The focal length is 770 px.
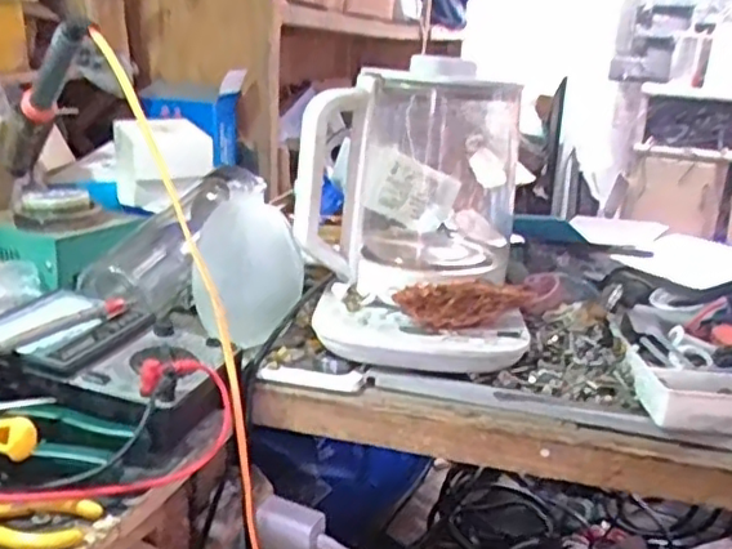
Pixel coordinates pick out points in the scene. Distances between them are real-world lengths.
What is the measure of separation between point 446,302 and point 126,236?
314 mm

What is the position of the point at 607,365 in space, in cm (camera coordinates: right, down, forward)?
(17.6, 6.6, 56.3)

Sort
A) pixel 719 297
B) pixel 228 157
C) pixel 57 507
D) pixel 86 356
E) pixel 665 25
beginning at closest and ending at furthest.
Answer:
pixel 57 507
pixel 86 356
pixel 719 297
pixel 228 157
pixel 665 25

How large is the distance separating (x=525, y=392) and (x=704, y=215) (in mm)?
2144

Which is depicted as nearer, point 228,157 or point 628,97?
point 228,157

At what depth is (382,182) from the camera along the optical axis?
30.22 inches

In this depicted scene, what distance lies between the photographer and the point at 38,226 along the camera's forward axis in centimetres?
65.2

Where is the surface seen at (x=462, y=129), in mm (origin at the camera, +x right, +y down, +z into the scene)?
(86, -129, 687)

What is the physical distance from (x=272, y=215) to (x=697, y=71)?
1.728 metres

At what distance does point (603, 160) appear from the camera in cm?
228.6

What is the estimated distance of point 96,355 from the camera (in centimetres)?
51.9

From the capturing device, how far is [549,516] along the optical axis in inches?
33.09

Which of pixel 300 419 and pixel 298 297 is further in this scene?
pixel 298 297

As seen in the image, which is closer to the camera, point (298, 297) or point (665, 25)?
point (298, 297)

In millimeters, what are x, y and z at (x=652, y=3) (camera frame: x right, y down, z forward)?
(751, -711, 2019)

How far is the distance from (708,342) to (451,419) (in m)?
0.202

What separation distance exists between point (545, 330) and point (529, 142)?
1456 mm

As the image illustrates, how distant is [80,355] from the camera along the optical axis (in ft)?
1.691

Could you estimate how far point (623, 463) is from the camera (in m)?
0.503

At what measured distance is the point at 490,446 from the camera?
1.731 ft

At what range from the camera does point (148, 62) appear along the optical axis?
1.108 meters

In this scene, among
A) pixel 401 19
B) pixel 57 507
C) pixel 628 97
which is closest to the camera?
pixel 57 507

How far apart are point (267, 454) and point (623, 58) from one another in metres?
1.800
